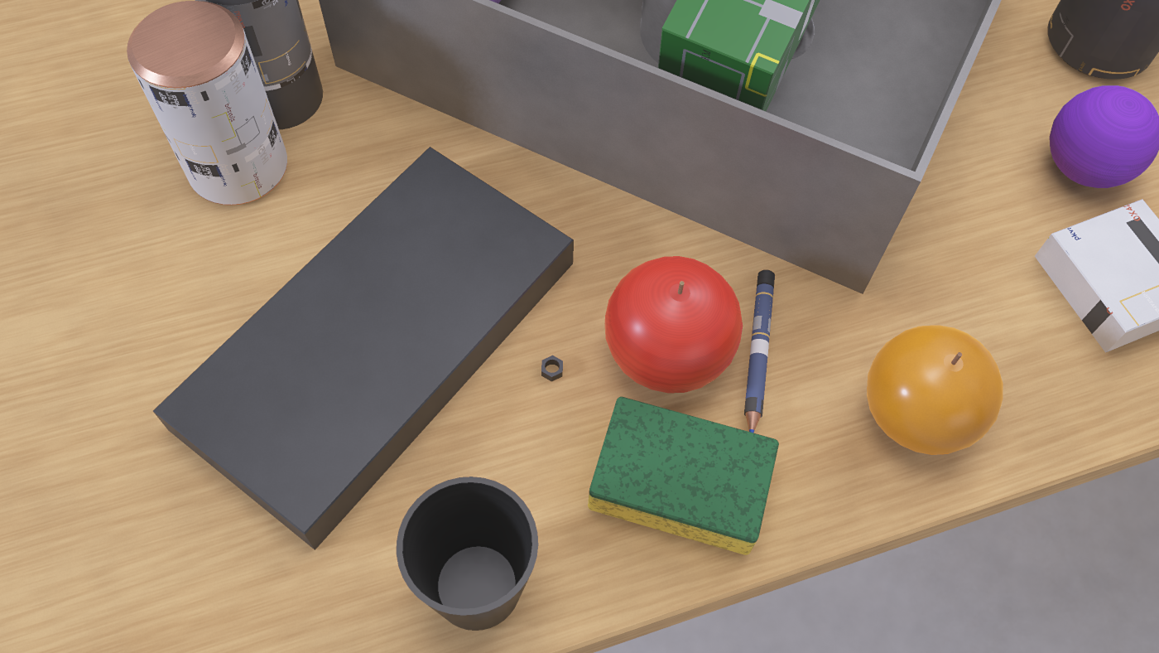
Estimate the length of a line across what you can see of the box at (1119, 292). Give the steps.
Physical size ≈ 8.1 cm
Edges: (1089, 219), (1138, 338)
Size in pixels = √((1138 − 1089)² + (338 − 219)²) = 129 px
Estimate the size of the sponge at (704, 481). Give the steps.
Physical size ≈ 9.5 cm
Edges: (601, 451), (767, 499)
Size in pixels = √((767 − 601)² + (499 − 451)²) = 173 px
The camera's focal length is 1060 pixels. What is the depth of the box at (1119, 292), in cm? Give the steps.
Depth = focal length × physical size ÷ size in pixels = 1060 × 8.1 ÷ 129 = 66.6 cm
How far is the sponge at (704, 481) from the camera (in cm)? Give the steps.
Depth = focal length × physical size ÷ size in pixels = 1060 × 9.5 ÷ 173 = 58.2 cm
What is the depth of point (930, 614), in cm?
124.3
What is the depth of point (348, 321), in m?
0.623
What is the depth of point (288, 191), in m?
0.702
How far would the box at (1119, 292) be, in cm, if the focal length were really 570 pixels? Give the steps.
Depth = focal length × physical size ÷ size in pixels = 570 × 8.1 ÷ 129 = 35.8 cm
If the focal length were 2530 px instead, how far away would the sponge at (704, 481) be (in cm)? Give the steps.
Depth = focal length × physical size ÷ size in pixels = 2530 × 9.5 ÷ 173 = 138.9 cm
